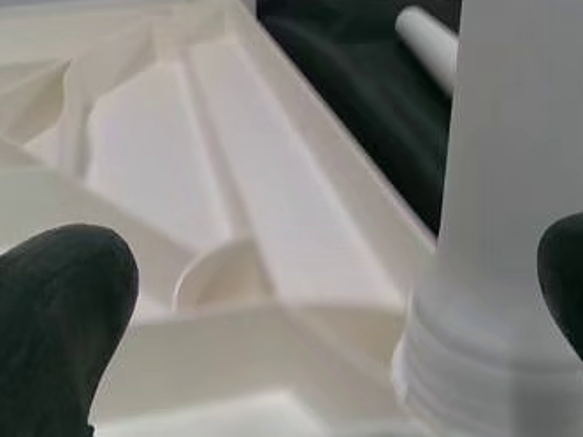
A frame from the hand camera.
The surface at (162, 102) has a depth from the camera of 43.6 centimeters.
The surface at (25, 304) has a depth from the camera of 7.3 centimeters.
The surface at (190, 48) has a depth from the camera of 52.3 centimeters.
